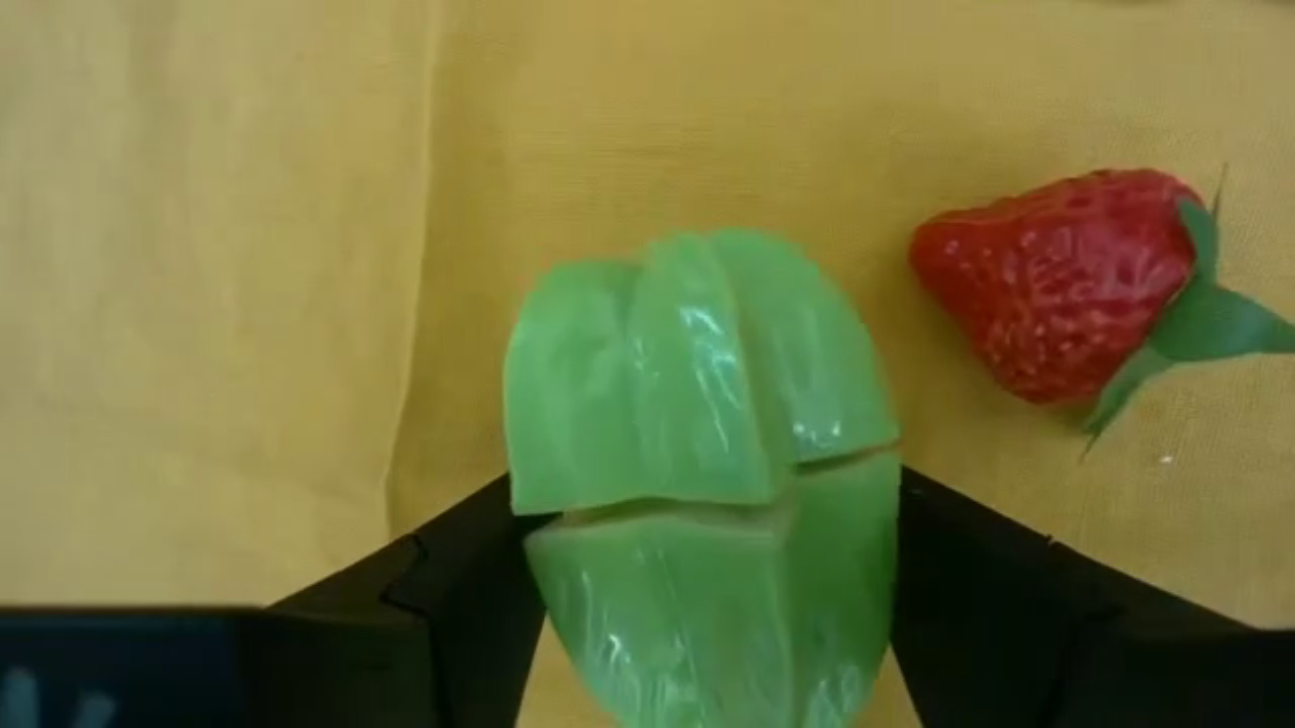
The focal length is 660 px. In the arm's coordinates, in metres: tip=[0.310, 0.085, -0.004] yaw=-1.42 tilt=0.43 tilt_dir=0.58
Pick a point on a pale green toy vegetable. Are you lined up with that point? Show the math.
Pale green toy vegetable: at (697, 466)
Where the gripper would land: (714, 484)
Error right in the picture ≈ 0.002 m
Error up in the picture ≈ 0.007 m
Picture right, in the arm's axes = (cos(yaw), sin(yaw)) = (cos(-1.42), sin(-1.42)) = (0.150, -0.989)
Picture up, in the arm's axes = (-sin(yaw), cos(yaw)) = (0.989, 0.150)
Move = error right × picture right + error up × picture up = 0.002 × (0.150, -0.989) + 0.007 × (0.989, 0.150) = (0.007, -0.001) m
New position = tip + move = (0.310, 0.085) + (0.007, -0.001) = (0.317, 0.084) m
Distance to move = √(0.007² + (-0.001)²) = 0.007 m
Lined up (within 0.02 m)? 0.007 < 0.02, so yes
